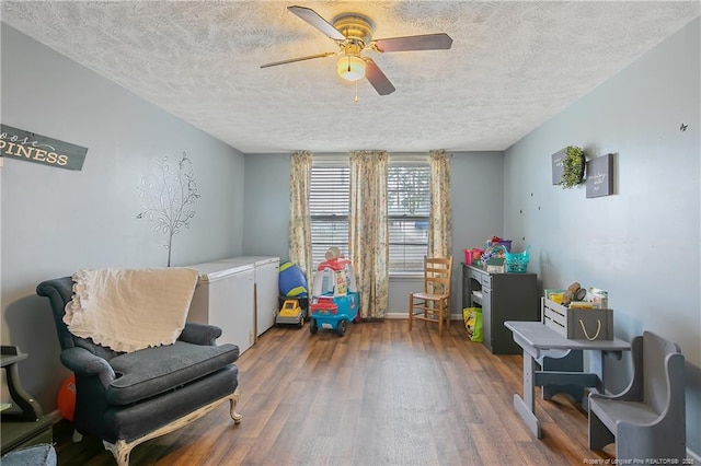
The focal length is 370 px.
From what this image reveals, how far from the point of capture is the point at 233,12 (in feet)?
6.49

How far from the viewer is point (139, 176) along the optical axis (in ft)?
10.8

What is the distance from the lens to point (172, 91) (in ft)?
10.2

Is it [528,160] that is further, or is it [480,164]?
[480,164]

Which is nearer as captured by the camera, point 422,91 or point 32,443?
point 32,443

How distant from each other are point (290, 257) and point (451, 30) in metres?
3.97

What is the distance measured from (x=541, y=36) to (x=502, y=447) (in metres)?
2.50

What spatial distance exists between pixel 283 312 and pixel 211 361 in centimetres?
269

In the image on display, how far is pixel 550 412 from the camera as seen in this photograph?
273 centimetres

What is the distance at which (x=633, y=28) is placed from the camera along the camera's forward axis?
83.0 inches

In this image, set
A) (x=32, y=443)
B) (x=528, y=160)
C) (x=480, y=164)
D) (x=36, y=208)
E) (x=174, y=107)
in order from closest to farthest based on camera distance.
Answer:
(x=32, y=443), (x=36, y=208), (x=174, y=107), (x=528, y=160), (x=480, y=164)

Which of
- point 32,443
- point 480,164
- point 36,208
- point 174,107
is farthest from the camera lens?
point 480,164

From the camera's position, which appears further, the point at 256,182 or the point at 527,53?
the point at 256,182

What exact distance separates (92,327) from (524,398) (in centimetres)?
297

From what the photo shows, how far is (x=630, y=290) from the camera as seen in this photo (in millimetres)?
2576

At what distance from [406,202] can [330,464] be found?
399 centimetres

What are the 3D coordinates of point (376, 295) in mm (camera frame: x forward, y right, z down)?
(5398, 377, 922)

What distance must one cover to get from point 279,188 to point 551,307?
404cm

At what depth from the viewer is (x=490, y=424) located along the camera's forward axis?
253 centimetres

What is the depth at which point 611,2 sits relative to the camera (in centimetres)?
187

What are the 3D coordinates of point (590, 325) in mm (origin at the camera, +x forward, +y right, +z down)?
(2434, 1587, 611)

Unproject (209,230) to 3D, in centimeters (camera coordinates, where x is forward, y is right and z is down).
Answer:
(456, -174, -3)

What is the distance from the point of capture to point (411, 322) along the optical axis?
16.3ft
